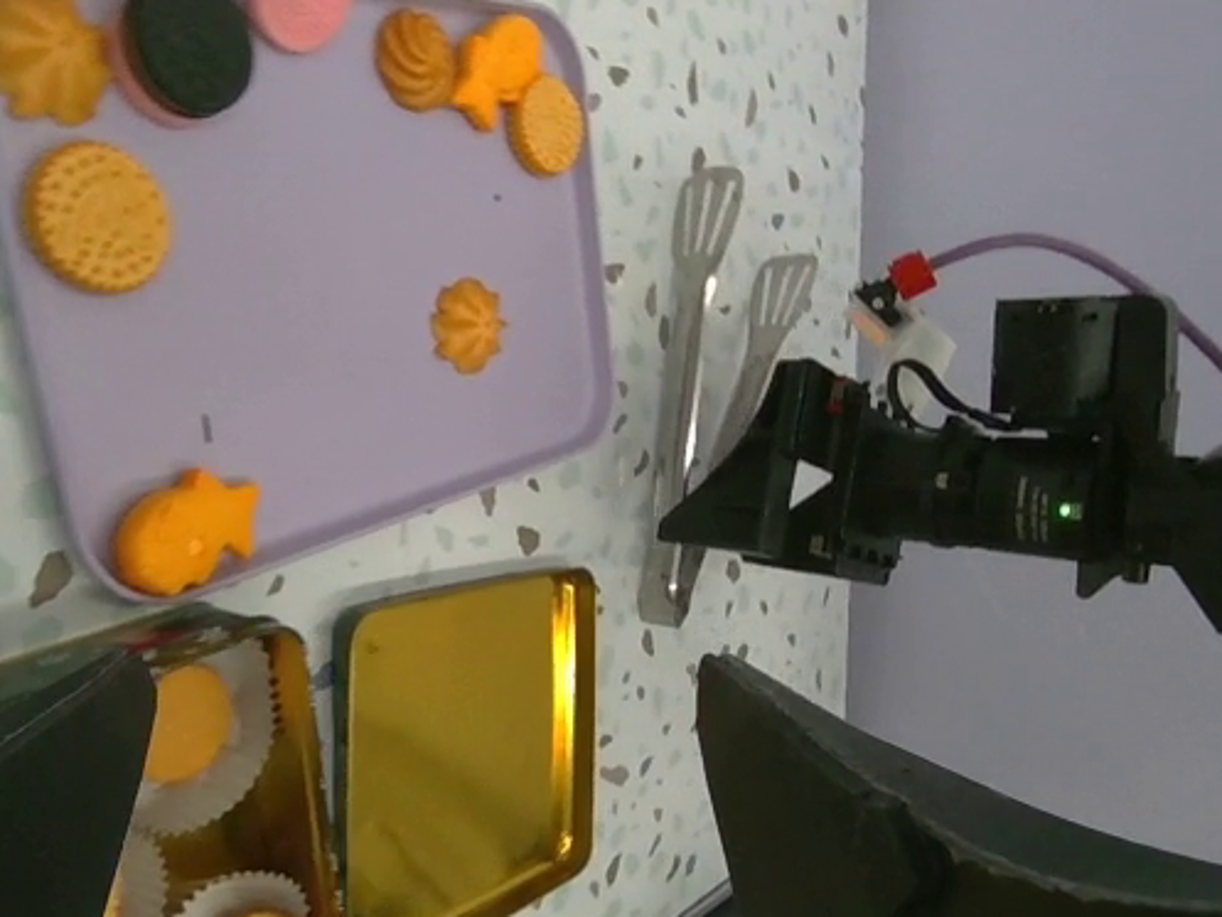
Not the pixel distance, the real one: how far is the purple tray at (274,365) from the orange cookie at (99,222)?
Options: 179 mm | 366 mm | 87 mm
87 mm
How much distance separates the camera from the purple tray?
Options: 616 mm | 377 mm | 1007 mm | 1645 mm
377 mm
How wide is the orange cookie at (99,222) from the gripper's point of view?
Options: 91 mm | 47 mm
47 mm
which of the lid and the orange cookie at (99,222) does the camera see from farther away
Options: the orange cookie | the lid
the lid
